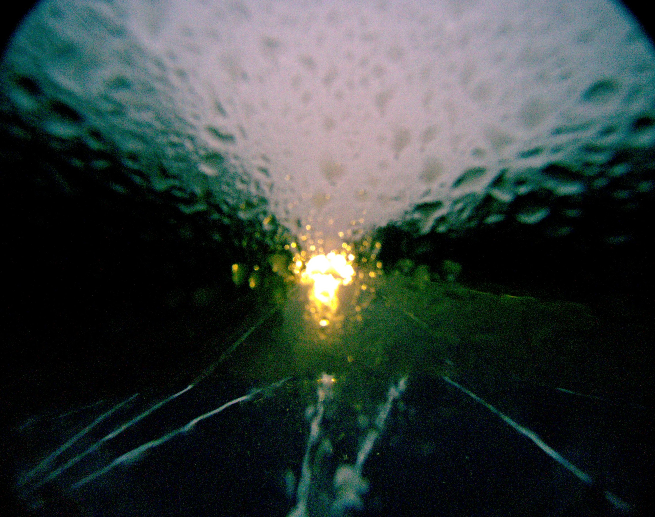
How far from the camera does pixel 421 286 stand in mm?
12918

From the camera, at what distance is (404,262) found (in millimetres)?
29525

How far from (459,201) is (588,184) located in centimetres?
977

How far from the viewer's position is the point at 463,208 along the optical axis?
66.1 ft

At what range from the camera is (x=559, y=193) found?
432 inches

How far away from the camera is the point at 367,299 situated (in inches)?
375

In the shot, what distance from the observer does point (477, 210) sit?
16.5m

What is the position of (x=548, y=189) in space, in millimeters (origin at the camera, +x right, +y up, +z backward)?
(11918, 3856, -12451)

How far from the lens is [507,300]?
8385mm

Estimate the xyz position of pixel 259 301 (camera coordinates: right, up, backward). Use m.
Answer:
(-2.78, -1.60, -9.17)

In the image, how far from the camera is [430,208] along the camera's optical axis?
29085 mm

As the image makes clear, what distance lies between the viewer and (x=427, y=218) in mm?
28402

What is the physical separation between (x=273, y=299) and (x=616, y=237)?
623 inches

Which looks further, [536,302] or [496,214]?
[496,214]

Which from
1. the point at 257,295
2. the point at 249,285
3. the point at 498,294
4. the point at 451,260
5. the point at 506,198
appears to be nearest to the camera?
the point at 498,294

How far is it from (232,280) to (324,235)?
45.2 feet

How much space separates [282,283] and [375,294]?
314 inches

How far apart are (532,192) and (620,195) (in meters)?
5.67

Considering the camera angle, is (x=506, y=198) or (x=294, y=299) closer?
(x=294, y=299)

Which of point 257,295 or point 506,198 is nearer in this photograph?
point 257,295

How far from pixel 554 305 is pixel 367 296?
623 centimetres

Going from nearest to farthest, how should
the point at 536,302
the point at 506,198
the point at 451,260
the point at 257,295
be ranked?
the point at 536,302 < the point at 257,295 < the point at 506,198 < the point at 451,260

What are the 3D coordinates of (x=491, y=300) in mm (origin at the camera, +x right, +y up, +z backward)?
(5999, -1442, -8472)
